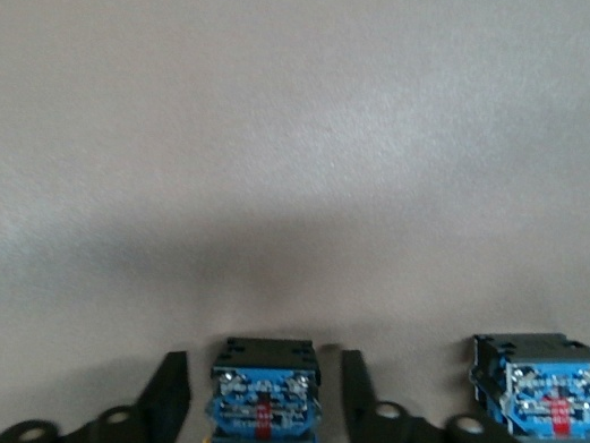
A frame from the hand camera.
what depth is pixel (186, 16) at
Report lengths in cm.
~15.7 centimeters

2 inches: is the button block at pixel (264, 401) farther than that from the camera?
Yes

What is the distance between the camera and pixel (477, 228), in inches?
~6.2 inches

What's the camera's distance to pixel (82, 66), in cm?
~15.9 centimeters

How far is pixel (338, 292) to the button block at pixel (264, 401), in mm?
~47 millimeters

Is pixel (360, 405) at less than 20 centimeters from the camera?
Yes

